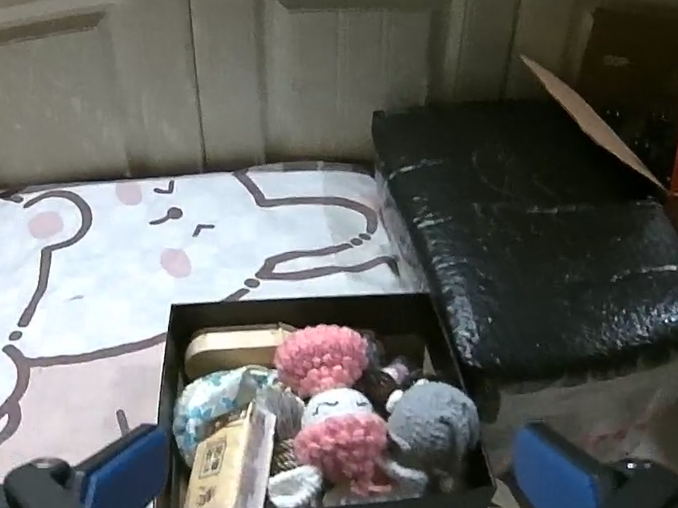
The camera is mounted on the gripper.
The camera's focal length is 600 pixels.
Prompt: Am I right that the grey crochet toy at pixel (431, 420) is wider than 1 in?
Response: Yes.

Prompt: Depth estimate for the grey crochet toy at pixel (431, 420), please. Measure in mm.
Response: Approximately 340 mm.

